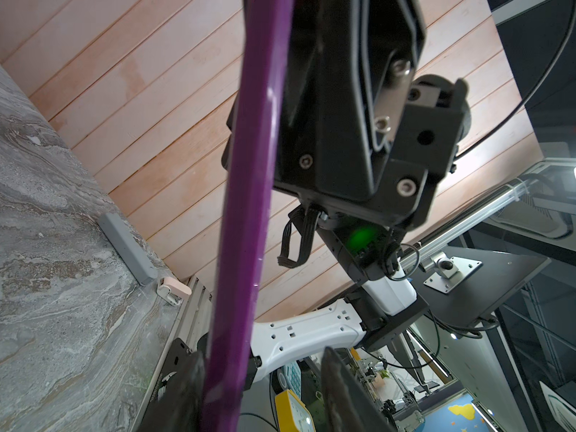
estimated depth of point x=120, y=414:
267 millimetres
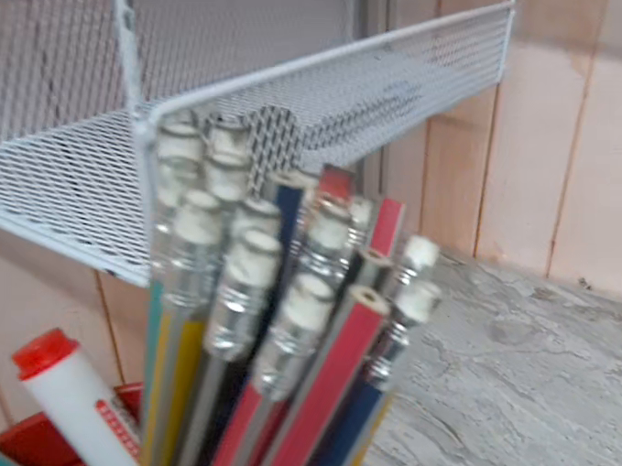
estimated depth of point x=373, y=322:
97 millimetres
